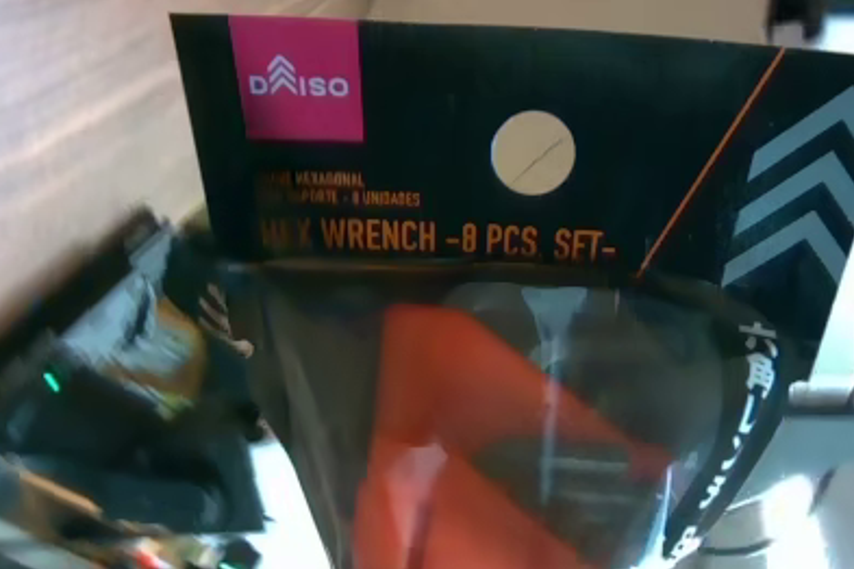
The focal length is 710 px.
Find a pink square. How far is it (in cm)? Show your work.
Position in the image: (296, 53)
Edge pixels: (237, 80), (359, 80)
Size in the image = 359 - 237 = 122 px
True size ~ 1.4 cm
Depth = focal length * true size / size in the image = 710 * 1.4 / 122 = 8.1 cm
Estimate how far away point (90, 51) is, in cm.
30.9
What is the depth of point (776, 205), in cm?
9.0
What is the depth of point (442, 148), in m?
0.09
